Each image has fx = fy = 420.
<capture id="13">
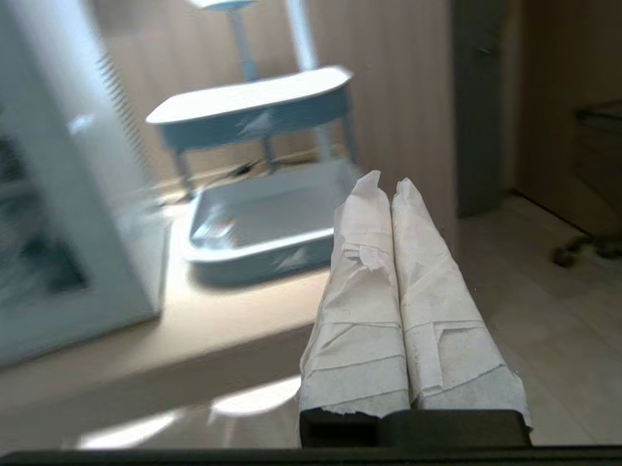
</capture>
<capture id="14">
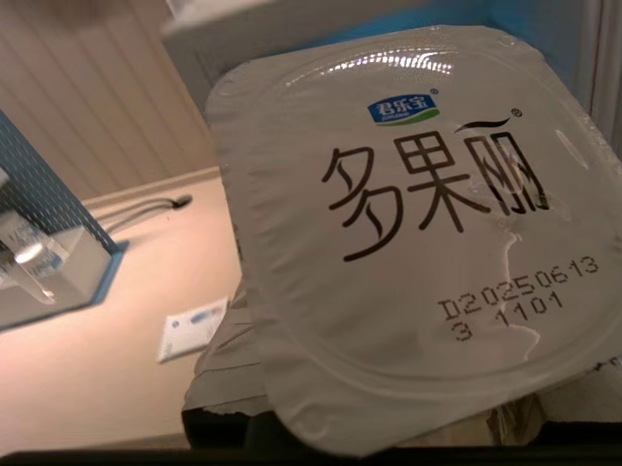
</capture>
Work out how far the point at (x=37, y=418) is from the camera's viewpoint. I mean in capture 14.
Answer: 73 centimetres
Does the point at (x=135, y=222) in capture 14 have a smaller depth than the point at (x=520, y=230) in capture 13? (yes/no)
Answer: yes
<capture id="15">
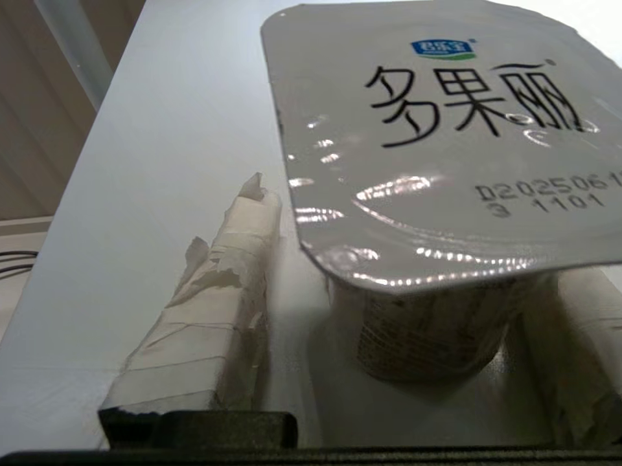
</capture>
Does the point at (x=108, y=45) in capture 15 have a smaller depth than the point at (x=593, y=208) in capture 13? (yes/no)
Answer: yes
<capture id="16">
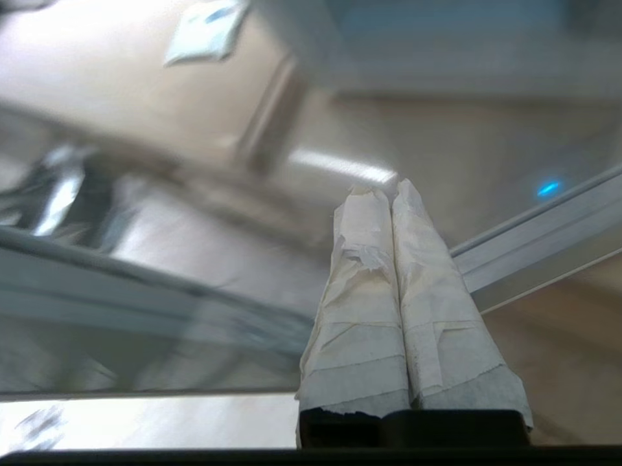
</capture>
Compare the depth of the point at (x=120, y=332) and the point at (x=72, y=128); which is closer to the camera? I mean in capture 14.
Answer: the point at (x=120, y=332)
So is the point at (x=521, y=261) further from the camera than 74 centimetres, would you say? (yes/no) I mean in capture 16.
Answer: no
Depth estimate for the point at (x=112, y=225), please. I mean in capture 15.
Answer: 18 centimetres
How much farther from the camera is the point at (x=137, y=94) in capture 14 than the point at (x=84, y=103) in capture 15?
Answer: 36 centimetres
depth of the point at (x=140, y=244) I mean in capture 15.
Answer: 17 centimetres
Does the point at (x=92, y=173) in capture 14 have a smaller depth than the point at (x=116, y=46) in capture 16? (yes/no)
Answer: no
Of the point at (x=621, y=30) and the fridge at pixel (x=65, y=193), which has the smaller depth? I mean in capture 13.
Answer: the fridge at pixel (x=65, y=193)
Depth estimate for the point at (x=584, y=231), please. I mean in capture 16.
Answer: 28 centimetres
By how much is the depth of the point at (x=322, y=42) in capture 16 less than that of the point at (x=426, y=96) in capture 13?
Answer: 77 centimetres
